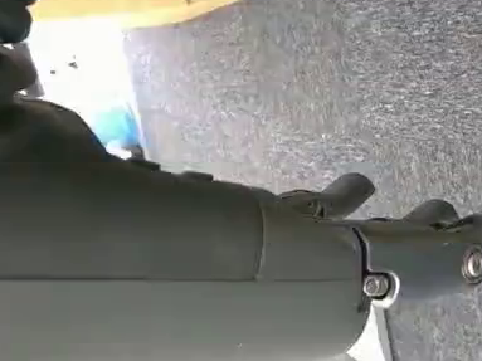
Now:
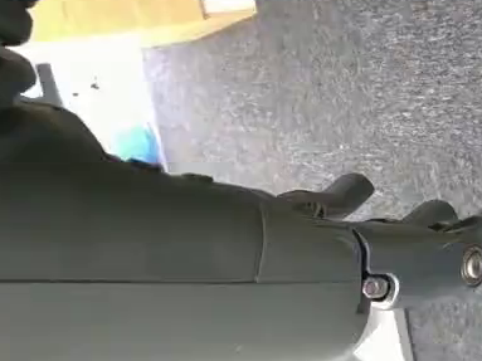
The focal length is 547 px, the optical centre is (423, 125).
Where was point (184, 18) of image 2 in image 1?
[167, 1]
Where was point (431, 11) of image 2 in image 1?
[415, 6]
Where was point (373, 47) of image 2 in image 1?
[357, 38]
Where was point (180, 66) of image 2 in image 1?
[162, 48]
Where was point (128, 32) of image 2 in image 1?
[110, 14]
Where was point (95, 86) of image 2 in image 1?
[73, 65]
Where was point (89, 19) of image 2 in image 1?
[70, 0]
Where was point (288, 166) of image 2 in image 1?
[270, 153]
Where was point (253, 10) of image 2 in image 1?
out of view
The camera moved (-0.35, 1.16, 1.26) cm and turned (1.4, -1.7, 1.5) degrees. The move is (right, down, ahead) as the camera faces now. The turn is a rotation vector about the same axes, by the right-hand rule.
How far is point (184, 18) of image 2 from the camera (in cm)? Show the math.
Match in image 1: (167, 1)
Lens distortion: small
With the camera's turn undone = (167, 1) rotated by (-1.4, 1.7, -1.5) degrees = (185, 23)
Shift in y = 23 - 18 = 5 px, too small to triangulate
Estimated depth ~ 134.0 cm
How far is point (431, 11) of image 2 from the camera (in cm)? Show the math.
Match in image 1: (415, 6)
Lens distortion: small
With the camera's turn undone = (415, 6) rotated by (-1.4, 1.7, -1.5) degrees = (428, 20)
Shift in y = 20 - 11 = 9 px, too small to triangulate
Estimated depth ~ 86.8 cm
